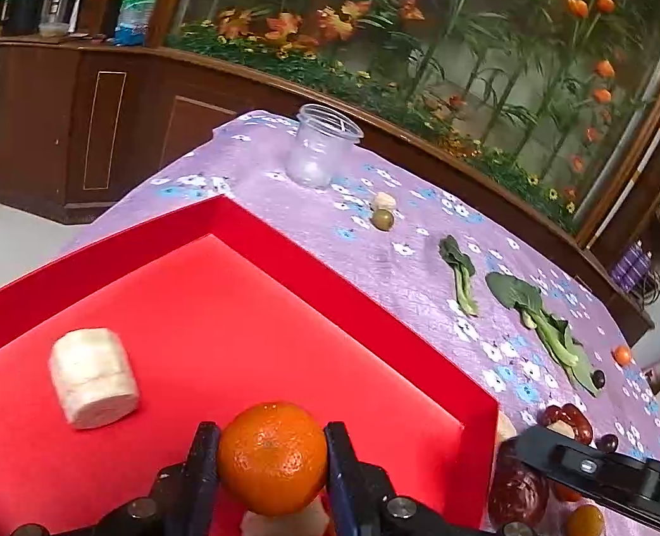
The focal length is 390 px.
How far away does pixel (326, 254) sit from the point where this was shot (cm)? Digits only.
34.3
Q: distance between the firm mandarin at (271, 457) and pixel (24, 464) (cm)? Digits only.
10.2
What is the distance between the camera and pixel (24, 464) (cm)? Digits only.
9.9
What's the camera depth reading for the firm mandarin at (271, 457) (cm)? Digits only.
9.5
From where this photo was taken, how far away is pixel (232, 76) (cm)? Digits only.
116.0
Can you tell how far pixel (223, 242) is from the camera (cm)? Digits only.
26.7
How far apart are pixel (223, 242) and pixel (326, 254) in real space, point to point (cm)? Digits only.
10.4
